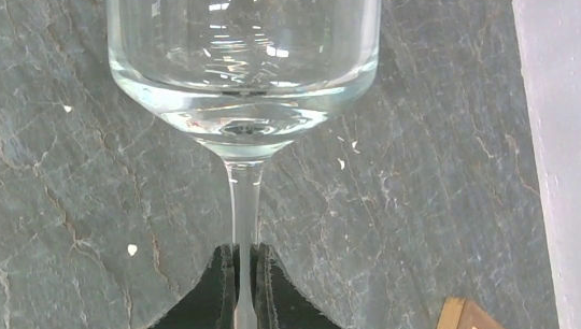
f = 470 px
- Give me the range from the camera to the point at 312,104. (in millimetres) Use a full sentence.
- The camera sees the point at 312,104 at a depth of 103 mm.
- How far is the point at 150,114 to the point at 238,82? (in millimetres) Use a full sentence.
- The distance separating the point at 150,114 and the point at 238,82 is roughly 232 mm.
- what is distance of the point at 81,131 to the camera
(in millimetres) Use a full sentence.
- In camera coordinates, the point at 81,131 has a depth of 285 mm.
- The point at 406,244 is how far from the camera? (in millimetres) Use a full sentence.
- The camera's distance to the point at 406,244 comes out to 461 mm.
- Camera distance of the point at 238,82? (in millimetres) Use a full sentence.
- The range from the camera to the point at 238,82 is 100 mm.
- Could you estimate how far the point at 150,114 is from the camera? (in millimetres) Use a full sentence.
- The range from the camera to the point at 150,114 is 316 mm.
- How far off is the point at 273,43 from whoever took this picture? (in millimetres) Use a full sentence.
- Looking through the camera, the point at 273,43 is about 100 mm away.
